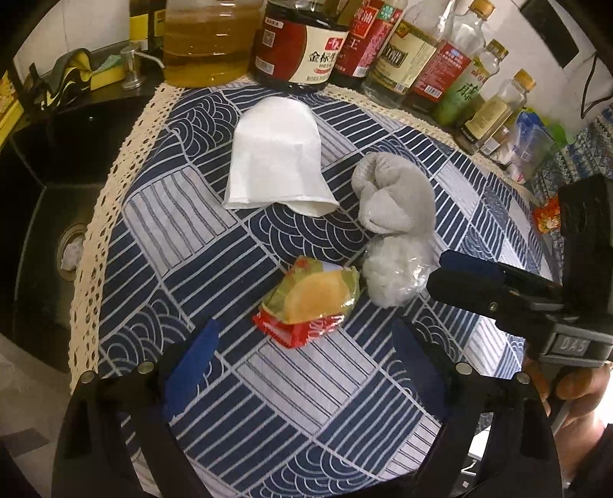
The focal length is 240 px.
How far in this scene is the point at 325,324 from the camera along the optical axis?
0.146m

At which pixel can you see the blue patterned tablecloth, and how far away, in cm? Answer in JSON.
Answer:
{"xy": [306, 413], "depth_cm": 13.7}

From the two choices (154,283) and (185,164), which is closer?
(154,283)

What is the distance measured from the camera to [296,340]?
0.454 ft

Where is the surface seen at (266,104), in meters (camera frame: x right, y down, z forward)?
(-0.030, -0.111, 0.146)

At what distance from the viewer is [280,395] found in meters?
0.138

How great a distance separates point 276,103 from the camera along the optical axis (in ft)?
0.479

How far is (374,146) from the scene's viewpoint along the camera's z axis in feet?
0.792

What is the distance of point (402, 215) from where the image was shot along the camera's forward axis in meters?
0.156

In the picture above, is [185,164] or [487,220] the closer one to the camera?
[185,164]

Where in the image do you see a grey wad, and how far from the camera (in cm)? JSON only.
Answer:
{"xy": [394, 201], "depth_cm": 15.7}

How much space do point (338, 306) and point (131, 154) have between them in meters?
0.219

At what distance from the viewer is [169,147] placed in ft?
0.545

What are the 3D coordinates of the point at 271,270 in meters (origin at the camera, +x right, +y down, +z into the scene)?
(-0.026, 0.010, 0.165)

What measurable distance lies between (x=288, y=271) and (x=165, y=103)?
9.00 inches

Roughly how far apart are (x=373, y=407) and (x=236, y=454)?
0.351 feet

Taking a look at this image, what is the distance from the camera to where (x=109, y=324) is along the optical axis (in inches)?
4.57

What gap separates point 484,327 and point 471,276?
170mm

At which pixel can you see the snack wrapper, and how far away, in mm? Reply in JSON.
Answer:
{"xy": [310, 300], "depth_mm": 145}

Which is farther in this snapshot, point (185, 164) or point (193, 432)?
point (185, 164)
